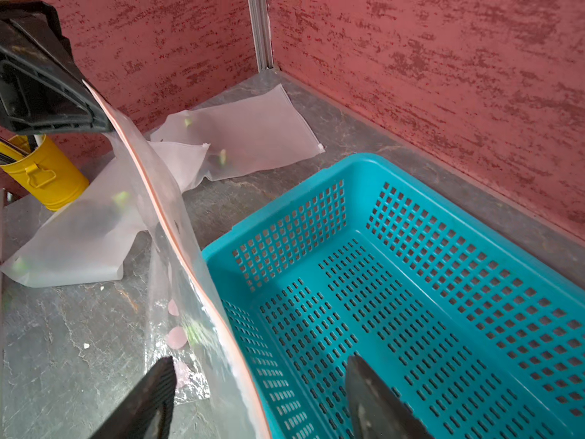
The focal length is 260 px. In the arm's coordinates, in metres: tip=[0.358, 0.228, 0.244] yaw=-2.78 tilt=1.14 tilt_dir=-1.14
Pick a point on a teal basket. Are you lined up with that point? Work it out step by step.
Teal basket: at (363, 268)
Going straight down, the gripper lands at: (291, 415)
Offset right in the image ~ 0.105 m
Offset up in the image ~ 0.160 m
Image right, in the arm's axes = (cos(yaw), sin(yaw)) = (cos(-2.78), sin(-2.78)) = (-0.935, -0.354)
Image up, in the arm's axes = (-sin(yaw), cos(yaw)) = (0.354, -0.935)
Move = offset right * image right + offset up * image up = 0.105 * (-0.935, -0.354) + 0.160 * (0.354, -0.935) = (-0.042, -0.187) m
Goal = tip + move = (0.358, 0.228) + (-0.042, -0.187) = (0.316, 0.041) m
Distance to move = sqrt((-0.042)**2 + (-0.187)**2) = 0.192 m
Lined up (within 0.02 m)? 0.192 >= 0.02, so no
